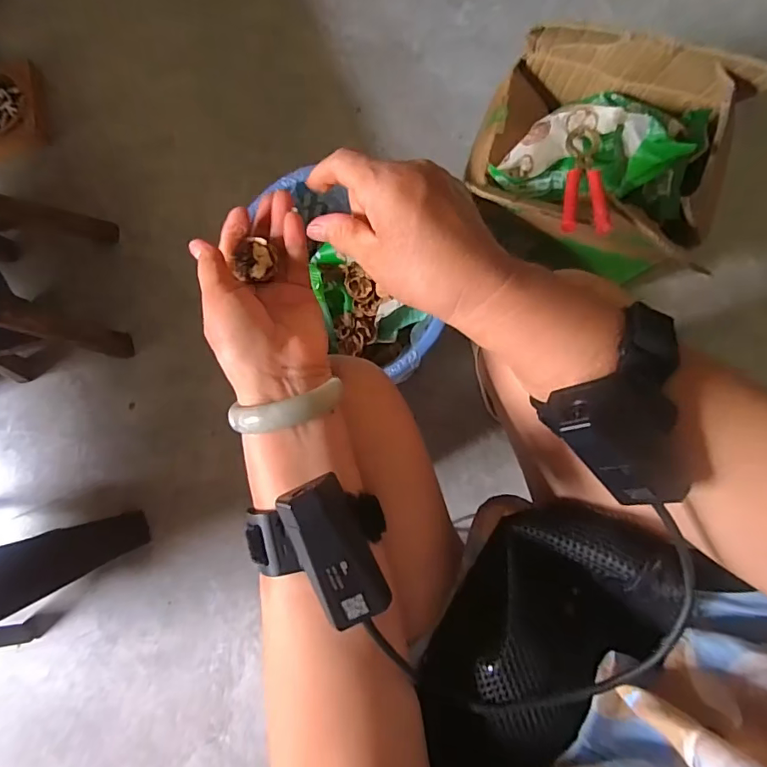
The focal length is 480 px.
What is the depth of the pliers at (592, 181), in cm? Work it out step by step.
Edges: (574, 132), (574, 231)
Physical size across the view ≈ 10.7 cm
Size in pixels = 231 - 132 = 99 px
Depth = focal length · physical size / size in pixels = 480 · 10.7 / 99 = 51.9 cm
